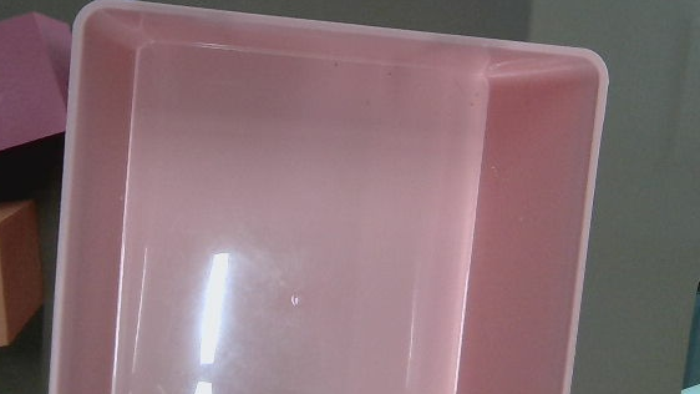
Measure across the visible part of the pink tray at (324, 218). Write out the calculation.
Physical span ≈ 24.9 cm
Edges: (62, 206), (584, 254)
Span in pixels = √((584 − 62)² + (254 − 206)²) = 524 px
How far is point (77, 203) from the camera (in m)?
0.26
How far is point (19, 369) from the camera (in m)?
0.35
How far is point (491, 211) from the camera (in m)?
0.36
